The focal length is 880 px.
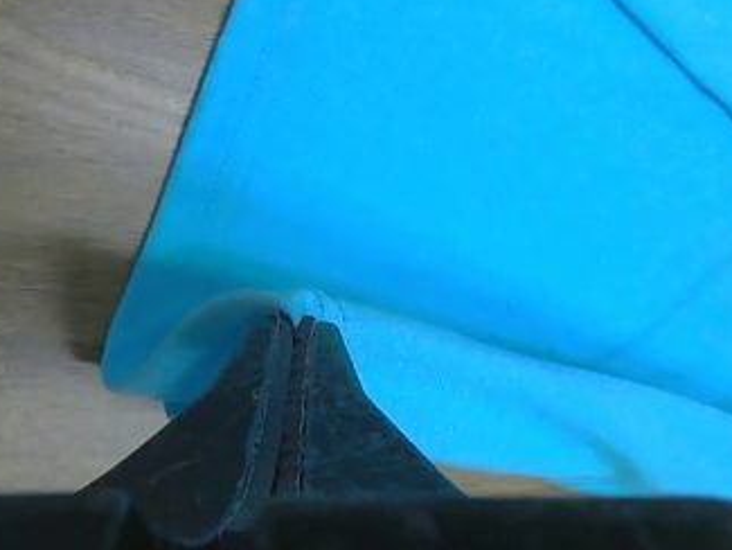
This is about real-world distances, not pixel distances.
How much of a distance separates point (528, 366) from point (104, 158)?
0.437 feet

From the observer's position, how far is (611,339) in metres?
0.301

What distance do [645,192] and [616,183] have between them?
0.054 feet

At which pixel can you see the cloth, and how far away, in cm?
(597, 138), 27.9 cm

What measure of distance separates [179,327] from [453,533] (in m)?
0.171

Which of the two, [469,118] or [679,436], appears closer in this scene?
[469,118]

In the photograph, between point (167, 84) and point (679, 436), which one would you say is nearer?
point (167, 84)

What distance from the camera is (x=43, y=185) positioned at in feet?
0.582

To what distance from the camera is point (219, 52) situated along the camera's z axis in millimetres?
195

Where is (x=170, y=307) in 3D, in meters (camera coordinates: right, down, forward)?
(-0.045, 0.007, 0.199)

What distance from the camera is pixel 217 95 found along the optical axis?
0.643 ft

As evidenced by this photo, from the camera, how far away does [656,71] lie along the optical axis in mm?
290

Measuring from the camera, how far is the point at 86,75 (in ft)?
0.584

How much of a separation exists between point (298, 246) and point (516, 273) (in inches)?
3.12

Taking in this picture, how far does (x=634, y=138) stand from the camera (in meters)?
0.290

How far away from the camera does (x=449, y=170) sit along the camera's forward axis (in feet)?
0.794

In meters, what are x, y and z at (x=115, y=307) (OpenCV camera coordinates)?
(-0.055, 0.007, 0.193)

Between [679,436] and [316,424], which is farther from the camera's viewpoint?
[679,436]
